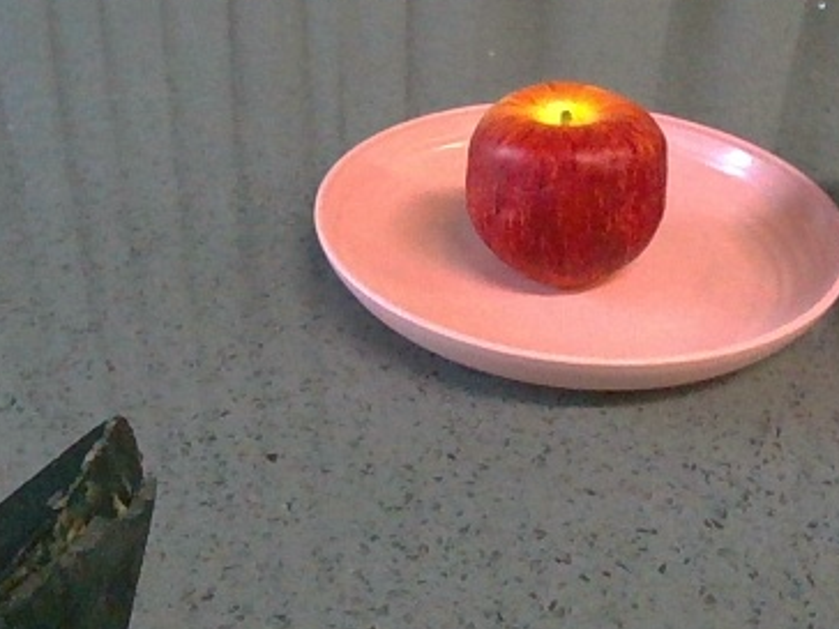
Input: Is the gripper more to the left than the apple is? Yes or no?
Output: Yes.
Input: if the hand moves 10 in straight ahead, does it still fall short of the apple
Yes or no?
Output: No.
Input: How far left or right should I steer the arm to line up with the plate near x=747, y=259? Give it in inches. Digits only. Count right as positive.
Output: 4.5
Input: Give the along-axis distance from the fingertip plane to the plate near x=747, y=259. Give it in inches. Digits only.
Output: 8.8
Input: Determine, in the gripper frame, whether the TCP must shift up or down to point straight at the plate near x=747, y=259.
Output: down
